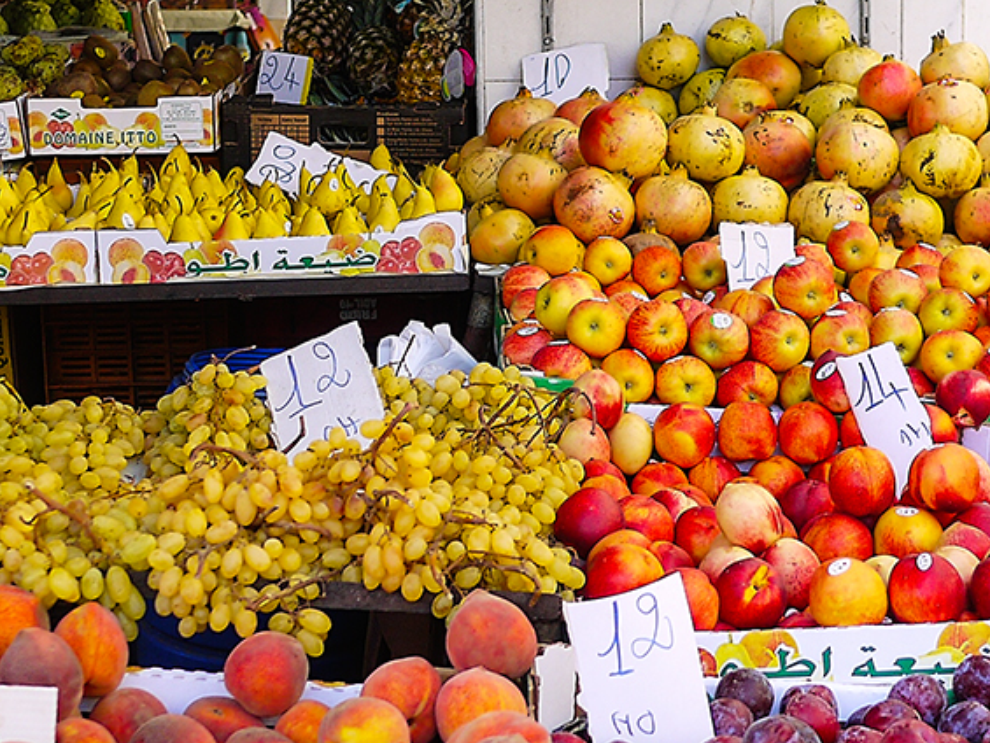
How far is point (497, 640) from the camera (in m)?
2.49
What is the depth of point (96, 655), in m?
2.43
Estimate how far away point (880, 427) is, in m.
3.26
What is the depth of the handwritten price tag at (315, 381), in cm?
324.4
